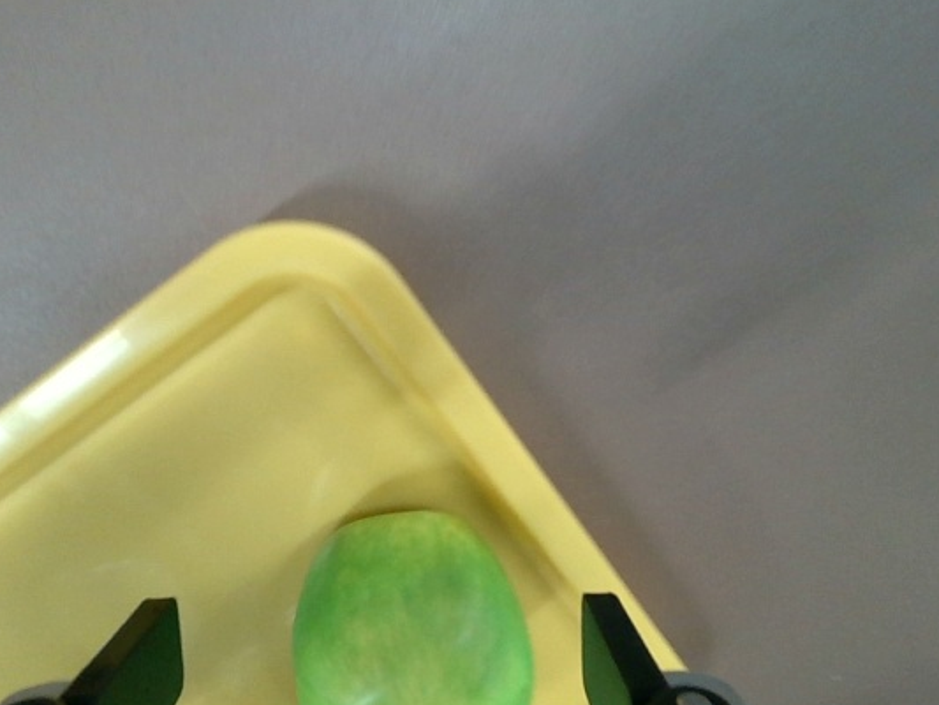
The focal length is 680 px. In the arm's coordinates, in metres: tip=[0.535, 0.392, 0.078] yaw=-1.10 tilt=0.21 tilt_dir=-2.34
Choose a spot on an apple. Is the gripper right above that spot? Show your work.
Apple: pixel (414, 640)
Spot straight below the gripper: (377, 457)
Error right in the image ≈ 0.008 m
Error up in the image ≈ -0.026 m
Image right, in the arm's axes = (cos(yaw), sin(yaw)) = (cos(-1.10), sin(-1.10)) = (0.454, -0.891)
Image up, in the arm's axes = (-sin(yaw), cos(yaw)) = (0.891, 0.454)
Move = error right × image right + error up × image up = 0.008 × (0.454, -0.891) + (-0.026) × (0.891, 0.454) = (-0.020, -0.019) m
Target = tip + move = (0.535, 0.392) + (-0.020, -0.019) = (0.515, 0.373) m
Distance to move = √((-0.020)² + (-0.019)²) = 0.028 m
Lined up (within 0.02 m)? 0.028 ≥ 0.02, so no
